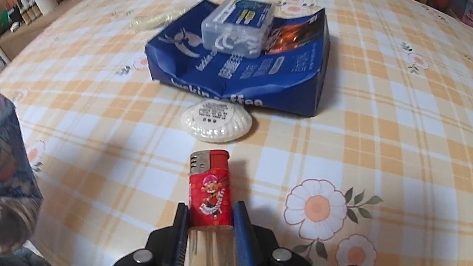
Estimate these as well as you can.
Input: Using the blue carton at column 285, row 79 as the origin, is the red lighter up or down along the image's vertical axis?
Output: down
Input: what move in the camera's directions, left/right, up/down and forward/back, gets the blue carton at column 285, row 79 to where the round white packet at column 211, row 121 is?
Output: 50 mm to the left / 28 mm down / 16 mm forward
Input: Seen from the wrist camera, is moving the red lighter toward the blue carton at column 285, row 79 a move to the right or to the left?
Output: right
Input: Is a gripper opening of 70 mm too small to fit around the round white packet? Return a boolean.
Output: false
